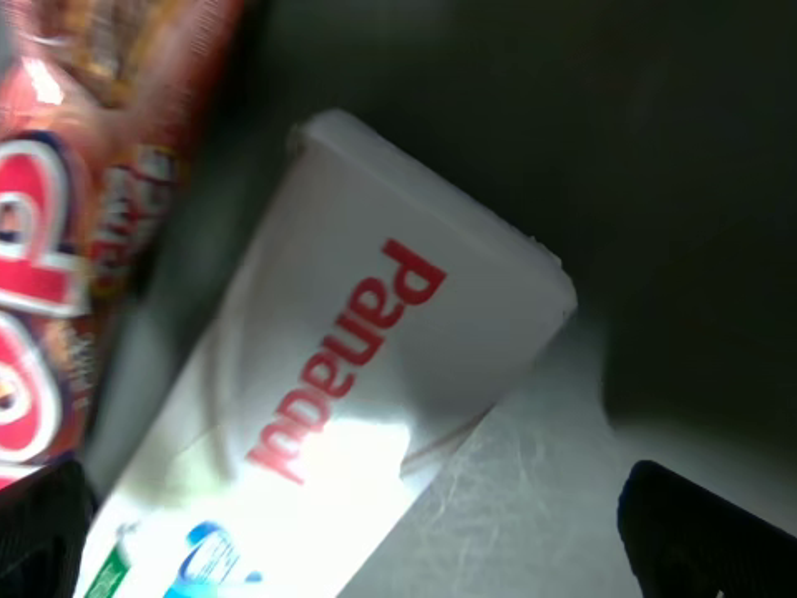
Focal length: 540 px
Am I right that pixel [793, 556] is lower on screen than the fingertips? yes
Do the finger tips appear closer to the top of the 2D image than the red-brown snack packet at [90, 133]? no
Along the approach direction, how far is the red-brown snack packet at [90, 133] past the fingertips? ~2.7 cm
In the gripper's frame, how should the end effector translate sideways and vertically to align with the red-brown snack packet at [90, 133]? 4.6 cm left, 5.7 cm up
